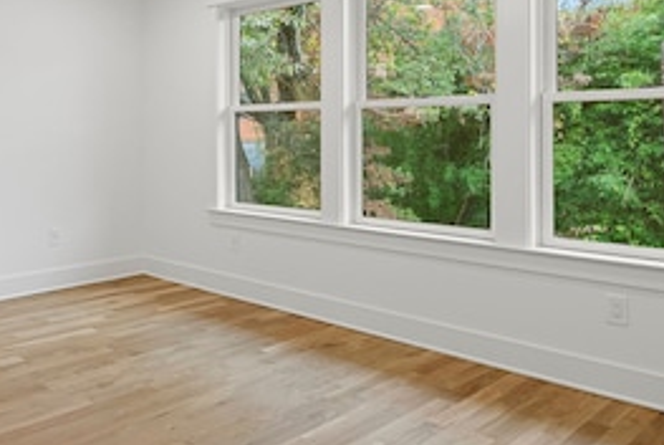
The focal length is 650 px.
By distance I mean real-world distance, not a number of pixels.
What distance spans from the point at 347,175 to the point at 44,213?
7.44 feet

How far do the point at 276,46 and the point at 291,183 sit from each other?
3.31ft

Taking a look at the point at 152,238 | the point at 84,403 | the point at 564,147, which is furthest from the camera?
the point at 152,238

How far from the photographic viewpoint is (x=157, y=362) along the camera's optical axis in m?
3.44

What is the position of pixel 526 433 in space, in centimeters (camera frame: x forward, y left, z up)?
(310, -71, -83)

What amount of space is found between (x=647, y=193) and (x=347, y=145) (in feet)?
5.21

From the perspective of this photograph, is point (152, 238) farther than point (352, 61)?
Yes

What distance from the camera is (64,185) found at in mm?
4757

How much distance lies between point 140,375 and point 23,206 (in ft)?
6.56

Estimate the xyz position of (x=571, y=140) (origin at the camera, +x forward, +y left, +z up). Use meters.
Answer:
(3.76, -1.14, 0.45)

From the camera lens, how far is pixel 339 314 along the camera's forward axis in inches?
174

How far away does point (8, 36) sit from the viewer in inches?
166

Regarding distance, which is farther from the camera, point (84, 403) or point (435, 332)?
point (435, 332)

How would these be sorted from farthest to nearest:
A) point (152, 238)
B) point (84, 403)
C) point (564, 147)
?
point (152, 238)
point (564, 147)
point (84, 403)

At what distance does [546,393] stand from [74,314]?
8.84 feet

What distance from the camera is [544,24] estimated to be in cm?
371

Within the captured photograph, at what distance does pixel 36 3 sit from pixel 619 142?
149 inches

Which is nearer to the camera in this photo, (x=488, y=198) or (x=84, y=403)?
(x=84, y=403)

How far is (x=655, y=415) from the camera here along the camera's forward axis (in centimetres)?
343

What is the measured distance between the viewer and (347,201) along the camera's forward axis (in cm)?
442

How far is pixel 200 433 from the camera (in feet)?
8.98

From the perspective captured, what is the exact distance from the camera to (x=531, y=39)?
3.65 m

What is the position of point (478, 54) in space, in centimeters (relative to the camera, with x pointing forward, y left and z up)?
(394, -76, 97)
